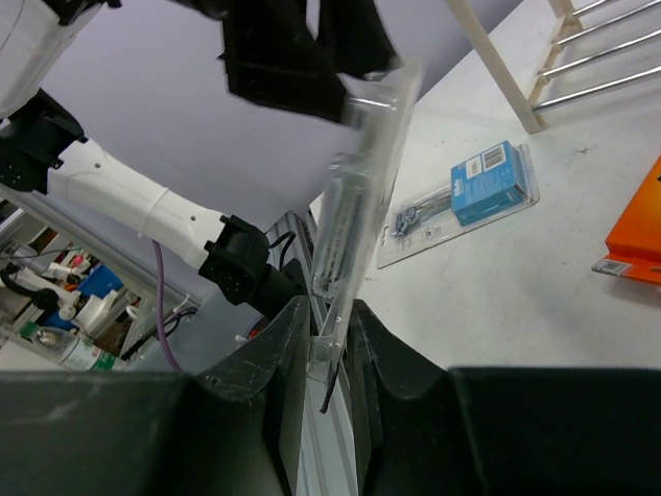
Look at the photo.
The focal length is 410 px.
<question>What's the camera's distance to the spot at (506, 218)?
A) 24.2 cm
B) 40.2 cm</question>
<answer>B) 40.2 cm</answer>
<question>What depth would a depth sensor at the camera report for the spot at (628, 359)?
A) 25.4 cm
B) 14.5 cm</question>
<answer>A) 25.4 cm</answer>
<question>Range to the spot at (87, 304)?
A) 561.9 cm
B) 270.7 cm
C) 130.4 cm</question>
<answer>C) 130.4 cm</answer>
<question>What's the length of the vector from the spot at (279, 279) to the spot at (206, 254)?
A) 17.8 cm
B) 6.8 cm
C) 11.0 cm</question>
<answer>C) 11.0 cm</answer>
